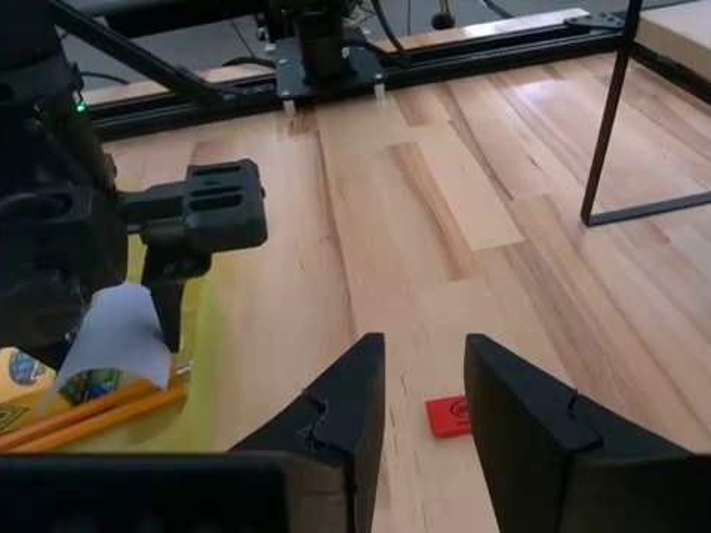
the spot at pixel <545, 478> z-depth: 7 cm.
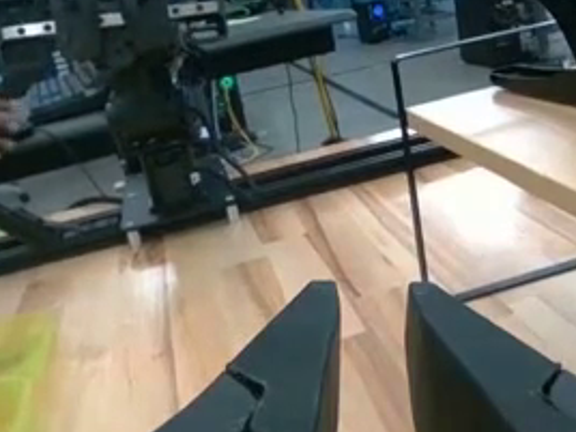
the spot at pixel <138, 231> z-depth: 73 cm.
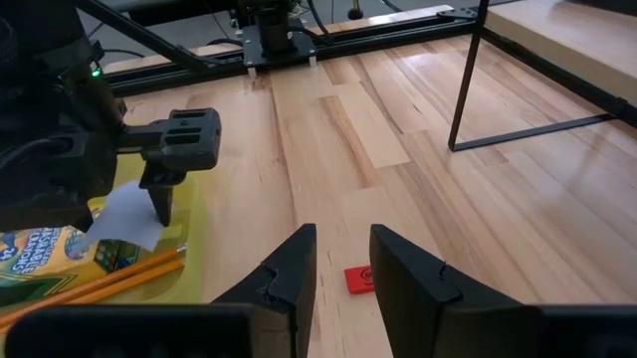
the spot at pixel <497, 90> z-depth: 45 cm.
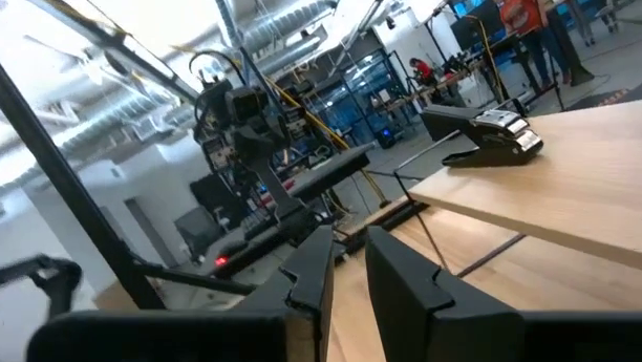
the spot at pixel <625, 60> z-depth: 334 cm.
